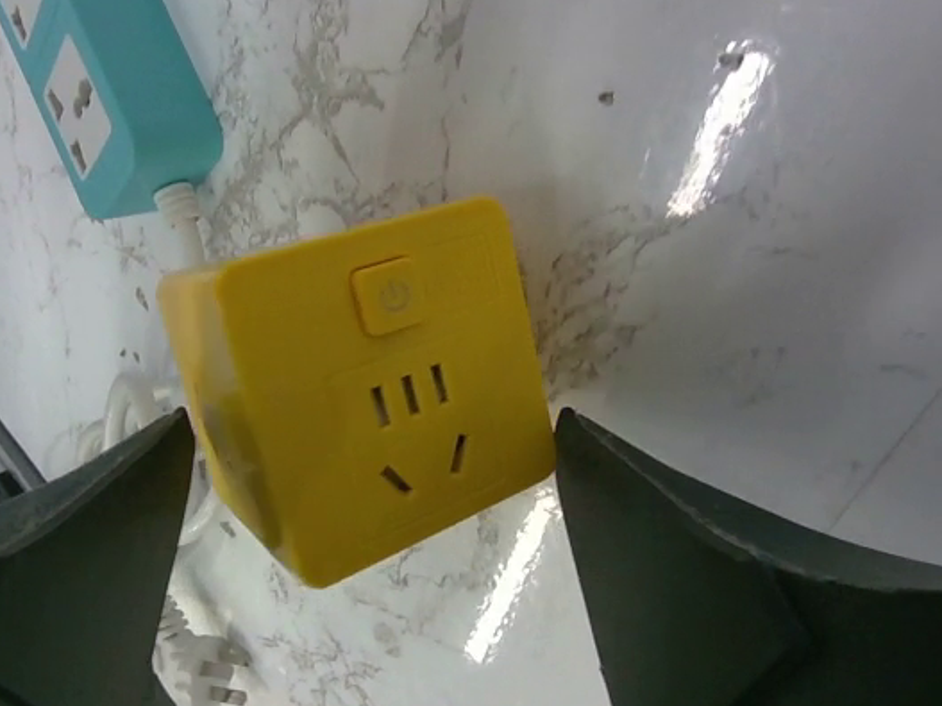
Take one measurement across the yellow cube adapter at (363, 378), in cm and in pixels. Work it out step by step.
True size ≈ 5.6 cm
Edges: (327, 236), (407, 546)
Size in the image = √((407 - 327)² + (546 - 236)²) = 320 px
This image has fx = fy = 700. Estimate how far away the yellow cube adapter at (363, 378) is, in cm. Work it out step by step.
Depth = focal length × true size / size in the image = 700 × 5.6 / 320 = 12.2 cm
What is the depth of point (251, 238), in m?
0.23
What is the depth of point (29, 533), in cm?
8.6
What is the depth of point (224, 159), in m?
0.22
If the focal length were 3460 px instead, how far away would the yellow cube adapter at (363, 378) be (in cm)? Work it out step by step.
Depth = focal length × true size / size in the image = 3460 × 5.6 / 320 = 60.5 cm
